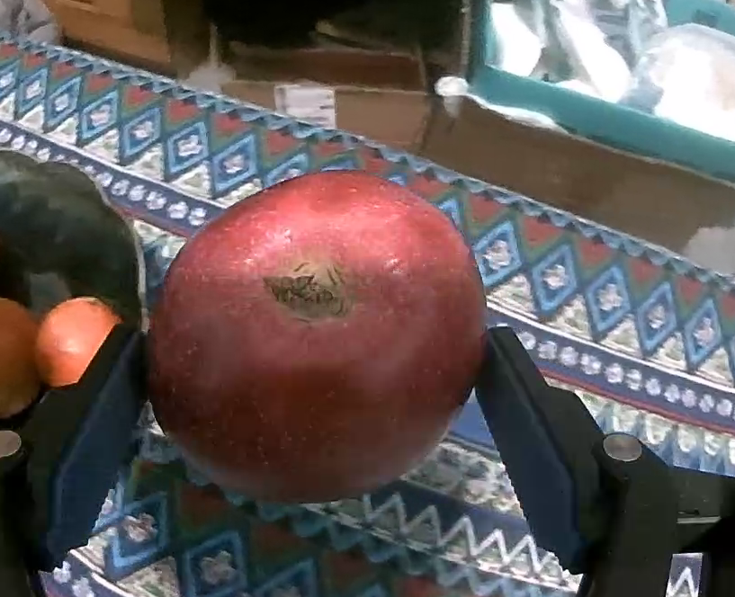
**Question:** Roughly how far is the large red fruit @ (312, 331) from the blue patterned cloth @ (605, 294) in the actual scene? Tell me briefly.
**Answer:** I get 26.2 centimeters.

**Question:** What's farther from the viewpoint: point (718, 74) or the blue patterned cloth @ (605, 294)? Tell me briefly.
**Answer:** Point (718, 74) is the farther one.

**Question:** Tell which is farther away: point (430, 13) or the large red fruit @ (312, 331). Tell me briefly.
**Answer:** Point (430, 13), it's more distant.

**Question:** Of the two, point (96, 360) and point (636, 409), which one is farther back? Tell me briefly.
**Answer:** Farther: point (636, 409)

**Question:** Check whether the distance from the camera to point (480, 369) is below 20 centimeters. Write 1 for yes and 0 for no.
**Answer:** 1

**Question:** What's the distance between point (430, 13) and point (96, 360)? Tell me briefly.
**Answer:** Just about 77.2 centimeters.

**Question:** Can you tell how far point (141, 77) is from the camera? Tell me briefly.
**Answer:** It's about 34.2 centimeters away.

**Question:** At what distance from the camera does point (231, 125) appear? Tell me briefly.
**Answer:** The depth is 33.0 centimeters.

